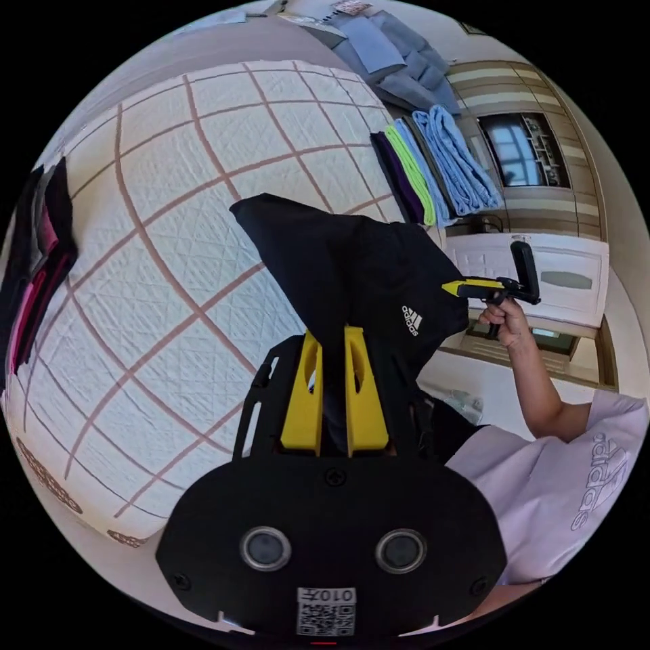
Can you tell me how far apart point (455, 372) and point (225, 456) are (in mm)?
1564

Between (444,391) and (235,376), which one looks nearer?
(235,376)

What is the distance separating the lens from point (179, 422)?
0.898 ft

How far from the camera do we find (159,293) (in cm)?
23.7

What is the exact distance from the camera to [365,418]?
70mm

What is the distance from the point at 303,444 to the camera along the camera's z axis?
6.1 cm

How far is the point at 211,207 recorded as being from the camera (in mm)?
257

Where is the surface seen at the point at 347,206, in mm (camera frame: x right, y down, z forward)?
(51, -319, 424)

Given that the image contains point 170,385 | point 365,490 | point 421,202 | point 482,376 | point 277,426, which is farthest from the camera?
point 482,376

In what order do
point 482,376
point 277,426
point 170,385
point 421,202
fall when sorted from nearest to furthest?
point 277,426
point 170,385
point 421,202
point 482,376

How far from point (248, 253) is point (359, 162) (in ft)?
1.437

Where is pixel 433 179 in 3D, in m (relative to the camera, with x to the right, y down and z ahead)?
(0.315, -0.448, 0.399)

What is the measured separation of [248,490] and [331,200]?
508 mm

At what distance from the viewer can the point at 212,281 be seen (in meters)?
0.287

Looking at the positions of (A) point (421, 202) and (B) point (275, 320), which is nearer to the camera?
(B) point (275, 320)

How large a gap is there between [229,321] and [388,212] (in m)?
0.552

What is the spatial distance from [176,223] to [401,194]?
2.097ft

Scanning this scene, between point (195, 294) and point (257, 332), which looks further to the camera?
point (257, 332)

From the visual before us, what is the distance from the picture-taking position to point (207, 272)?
0.918 feet

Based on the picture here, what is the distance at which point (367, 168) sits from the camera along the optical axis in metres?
0.442

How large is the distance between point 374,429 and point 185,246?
365 millimetres

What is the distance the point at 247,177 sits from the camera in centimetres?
27.8

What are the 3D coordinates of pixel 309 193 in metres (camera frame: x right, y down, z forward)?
(-0.039, -0.309, 0.361)
